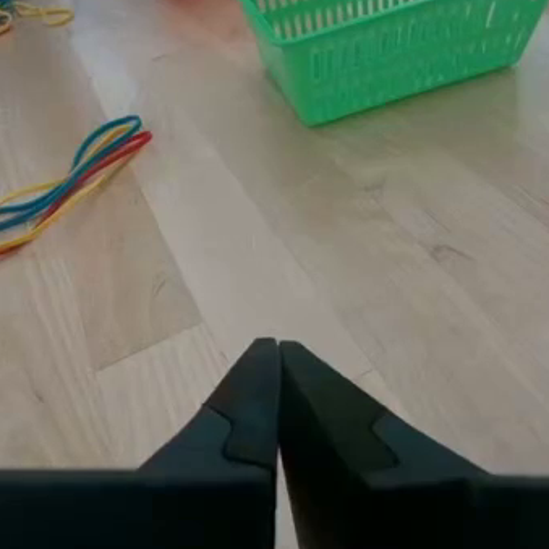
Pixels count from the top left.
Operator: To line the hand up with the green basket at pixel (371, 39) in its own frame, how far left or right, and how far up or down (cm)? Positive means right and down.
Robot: 5.5, -7.1
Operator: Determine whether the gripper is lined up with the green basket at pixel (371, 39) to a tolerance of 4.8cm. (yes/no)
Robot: No.
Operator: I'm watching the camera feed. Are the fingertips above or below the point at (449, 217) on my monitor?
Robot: Below.
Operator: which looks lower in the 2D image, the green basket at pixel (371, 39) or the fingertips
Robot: The fingertips.
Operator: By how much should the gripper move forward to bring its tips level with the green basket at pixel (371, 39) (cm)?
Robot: 17.6
